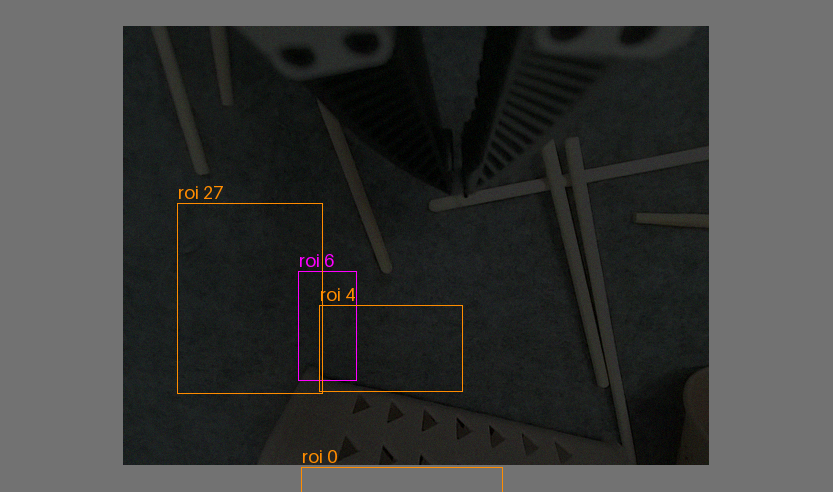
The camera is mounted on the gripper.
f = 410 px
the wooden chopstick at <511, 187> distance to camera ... 178 millimeters
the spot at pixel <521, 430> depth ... 205 millimeters
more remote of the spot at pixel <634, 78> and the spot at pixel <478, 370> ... the spot at pixel <478, 370>
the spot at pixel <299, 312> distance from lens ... 201 millimeters
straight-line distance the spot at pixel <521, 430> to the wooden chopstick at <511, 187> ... 120 millimeters
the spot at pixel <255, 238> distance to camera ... 192 millimeters
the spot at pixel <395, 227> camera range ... 187 millimeters
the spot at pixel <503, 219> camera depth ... 185 millimeters
